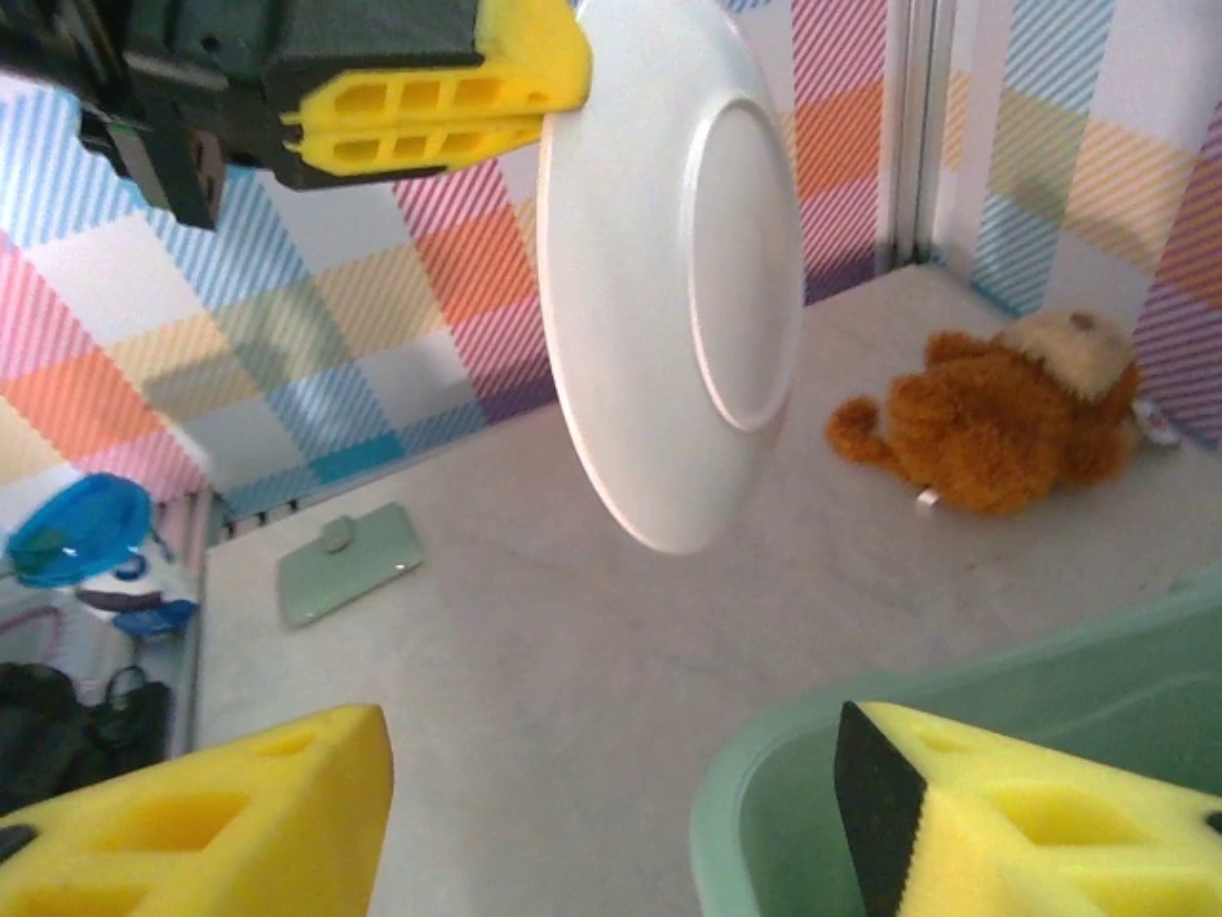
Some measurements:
true length of the small green lid at <354, 560> (centimeters):
11.5
less depth (the small green lid at <354, 560> vs the teddy bear at <993, 411>):
teddy bear
